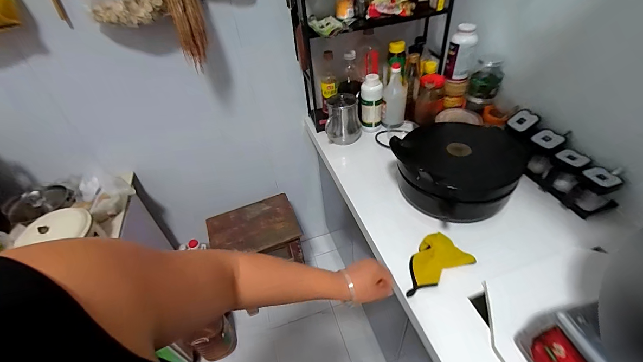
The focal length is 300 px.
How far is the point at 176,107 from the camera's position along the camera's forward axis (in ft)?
4.10

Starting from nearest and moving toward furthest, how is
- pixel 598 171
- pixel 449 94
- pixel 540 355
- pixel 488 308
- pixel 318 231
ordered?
pixel 540 355
pixel 488 308
pixel 598 171
pixel 449 94
pixel 318 231

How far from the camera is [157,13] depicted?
31.48 inches

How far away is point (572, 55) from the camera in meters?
0.81

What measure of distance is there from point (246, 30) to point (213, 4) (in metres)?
0.14

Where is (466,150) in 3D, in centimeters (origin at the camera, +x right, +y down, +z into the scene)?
(37.4, -7.9, 77.4)

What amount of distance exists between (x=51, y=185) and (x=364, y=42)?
117.1 cm

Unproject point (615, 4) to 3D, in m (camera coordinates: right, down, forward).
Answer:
(0.694, -0.416, 0.709)

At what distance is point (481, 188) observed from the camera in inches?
27.28

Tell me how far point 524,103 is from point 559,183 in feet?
0.94

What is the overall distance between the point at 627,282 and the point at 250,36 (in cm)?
114.1

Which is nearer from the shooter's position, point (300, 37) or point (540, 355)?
point (540, 355)

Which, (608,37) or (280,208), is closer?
(608,37)

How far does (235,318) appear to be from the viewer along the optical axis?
1.43 metres

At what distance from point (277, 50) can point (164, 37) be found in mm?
393

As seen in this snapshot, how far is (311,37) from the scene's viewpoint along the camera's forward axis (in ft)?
2.98

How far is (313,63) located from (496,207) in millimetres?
700

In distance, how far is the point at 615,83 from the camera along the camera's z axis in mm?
794

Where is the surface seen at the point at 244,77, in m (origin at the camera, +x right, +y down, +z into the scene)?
(-0.300, -0.402, 1.169)

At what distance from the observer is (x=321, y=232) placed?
174.5 cm

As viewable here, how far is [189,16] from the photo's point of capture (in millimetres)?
786

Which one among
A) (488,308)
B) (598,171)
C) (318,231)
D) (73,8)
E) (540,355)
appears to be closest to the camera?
(540,355)

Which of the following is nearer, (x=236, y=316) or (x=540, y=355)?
(x=540, y=355)
